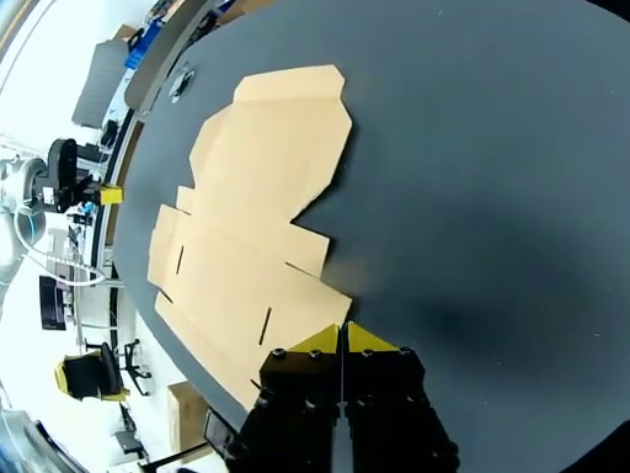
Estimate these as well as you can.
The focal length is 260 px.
The camera sees pixel [373, 32] at a depth of 23.2 cm.
In terms of distance to the camera, between pixel [370, 222] and pixel [516, 229] the larger belongs to pixel [370, 222].
As for pixel [446, 48] and pixel [281, 104], the farther away is pixel [281, 104].
